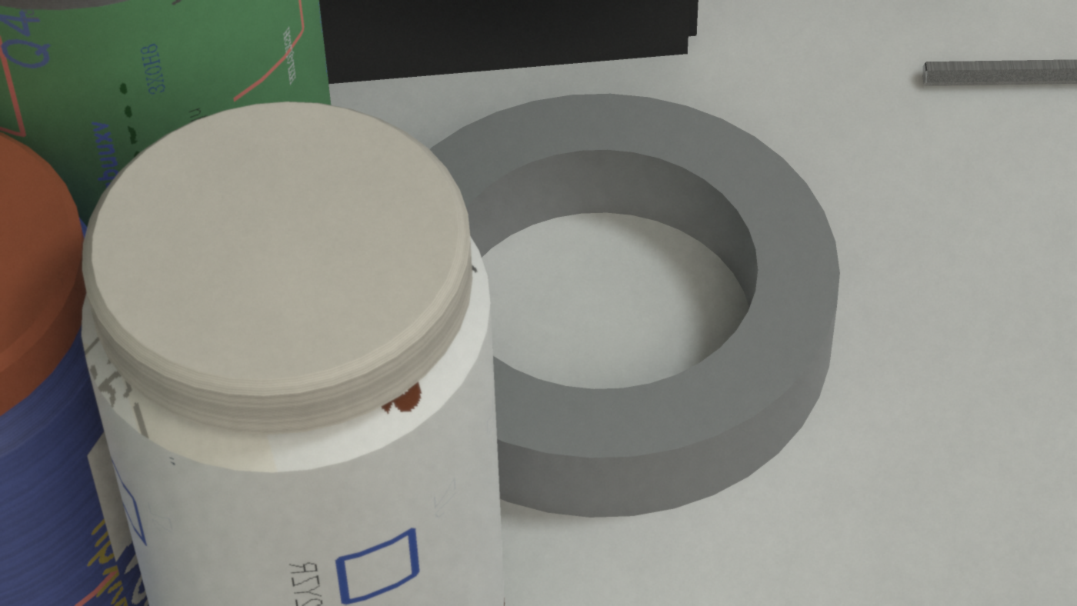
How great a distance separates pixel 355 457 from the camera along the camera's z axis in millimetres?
424

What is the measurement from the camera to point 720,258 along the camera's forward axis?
62.4 centimetres

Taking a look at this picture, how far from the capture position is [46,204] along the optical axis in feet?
1.549

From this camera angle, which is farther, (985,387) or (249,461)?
(985,387)

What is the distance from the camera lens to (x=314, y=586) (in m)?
0.451

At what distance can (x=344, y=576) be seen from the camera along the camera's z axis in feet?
1.479

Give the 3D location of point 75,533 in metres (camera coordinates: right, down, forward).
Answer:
(-0.093, 0.046, 0.490)

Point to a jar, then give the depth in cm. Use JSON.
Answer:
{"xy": [296, 365], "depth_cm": 41.2}

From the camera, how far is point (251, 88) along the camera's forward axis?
500 millimetres

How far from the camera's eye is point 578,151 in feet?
2.023

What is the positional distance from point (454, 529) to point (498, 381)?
11.1 cm

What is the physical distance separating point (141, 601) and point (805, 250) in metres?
0.182

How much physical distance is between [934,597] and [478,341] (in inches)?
6.62

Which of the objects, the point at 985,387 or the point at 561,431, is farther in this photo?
the point at 985,387

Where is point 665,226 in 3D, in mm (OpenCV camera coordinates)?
(33, -20, 632)

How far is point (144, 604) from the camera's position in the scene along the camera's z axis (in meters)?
0.531

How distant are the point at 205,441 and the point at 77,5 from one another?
0.309 feet

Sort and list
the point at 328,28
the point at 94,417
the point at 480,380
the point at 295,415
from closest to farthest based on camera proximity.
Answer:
the point at 295,415
the point at 480,380
the point at 94,417
the point at 328,28
